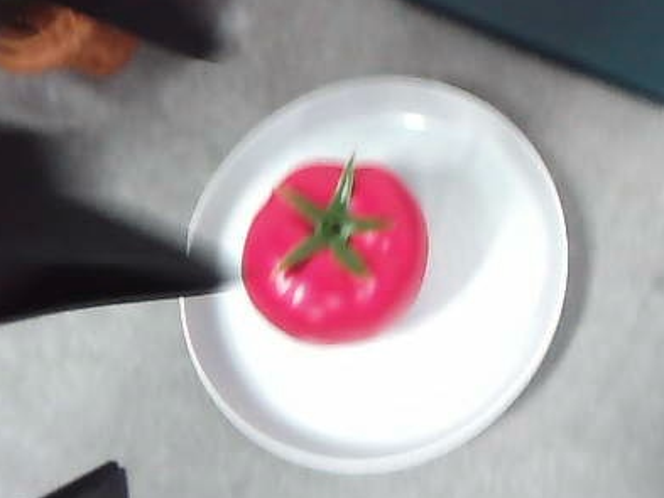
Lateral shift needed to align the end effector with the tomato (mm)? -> Should be 30 mm to the left.
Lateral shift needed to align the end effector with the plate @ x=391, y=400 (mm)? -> Should be 8 mm to the left.
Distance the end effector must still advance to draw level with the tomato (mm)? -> 196 mm more.
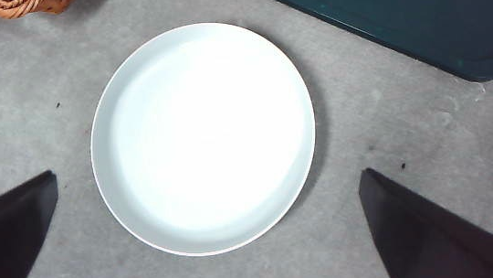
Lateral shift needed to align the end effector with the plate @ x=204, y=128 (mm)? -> Should be 4 mm to the left.
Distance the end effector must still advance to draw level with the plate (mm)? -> 200 mm more.
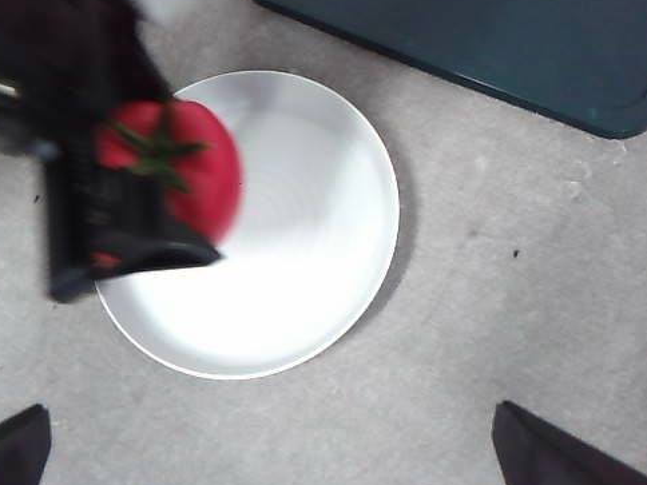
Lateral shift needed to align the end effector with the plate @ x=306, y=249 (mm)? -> Should be 20 mm to the right.
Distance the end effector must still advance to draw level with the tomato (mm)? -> 128 mm more.
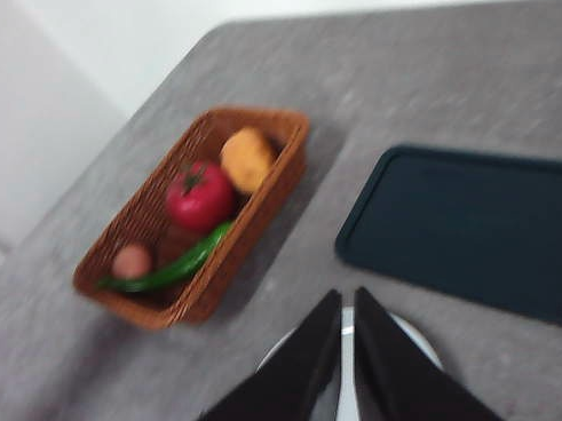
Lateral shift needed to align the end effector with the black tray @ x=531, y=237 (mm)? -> Should be 167 mm to the right.
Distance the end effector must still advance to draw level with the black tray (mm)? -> 310 mm more.
